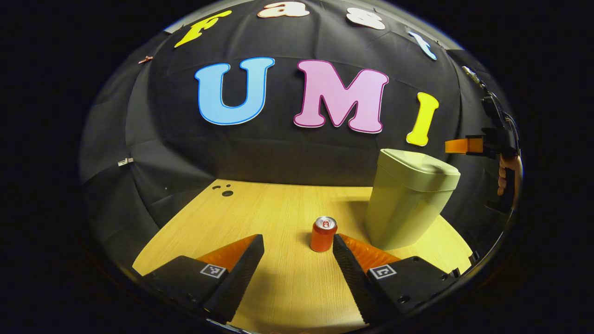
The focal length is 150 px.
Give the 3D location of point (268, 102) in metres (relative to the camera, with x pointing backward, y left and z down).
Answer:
(-0.493, 0.107, -0.294)

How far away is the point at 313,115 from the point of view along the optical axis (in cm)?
51.4

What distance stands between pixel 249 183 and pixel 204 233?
0.38 meters

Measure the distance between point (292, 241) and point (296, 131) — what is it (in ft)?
1.44

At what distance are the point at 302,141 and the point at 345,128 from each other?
0.594 feet

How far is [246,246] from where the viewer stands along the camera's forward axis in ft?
0.39

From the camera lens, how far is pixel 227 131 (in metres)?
0.55

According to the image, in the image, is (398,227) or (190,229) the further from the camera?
(190,229)

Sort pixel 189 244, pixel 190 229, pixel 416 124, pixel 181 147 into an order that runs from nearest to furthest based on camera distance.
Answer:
pixel 189 244
pixel 190 229
pixel 416 124
pixel 181 147

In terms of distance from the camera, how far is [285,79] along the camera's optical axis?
44.3cm

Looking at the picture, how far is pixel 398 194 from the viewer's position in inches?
10.18

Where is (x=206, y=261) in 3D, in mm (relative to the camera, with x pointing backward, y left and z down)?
(-81, 71, 81)

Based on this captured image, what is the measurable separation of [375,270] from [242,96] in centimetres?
62.7

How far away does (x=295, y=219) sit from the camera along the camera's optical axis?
48.3 centimetres

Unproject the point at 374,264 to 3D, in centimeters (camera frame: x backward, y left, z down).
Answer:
(-8.4, -6.1, 8.3)

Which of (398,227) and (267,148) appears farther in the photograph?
(267,148)

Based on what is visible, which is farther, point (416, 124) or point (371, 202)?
point (416, 124)

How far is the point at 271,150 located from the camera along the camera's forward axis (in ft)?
1.99

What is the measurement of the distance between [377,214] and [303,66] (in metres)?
0.61

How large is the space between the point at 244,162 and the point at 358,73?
25.44 inches

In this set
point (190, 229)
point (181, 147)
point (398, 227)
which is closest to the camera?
point (398, 227)

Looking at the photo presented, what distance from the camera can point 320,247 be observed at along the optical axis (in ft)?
1.08

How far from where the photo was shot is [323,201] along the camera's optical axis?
1.961 ft
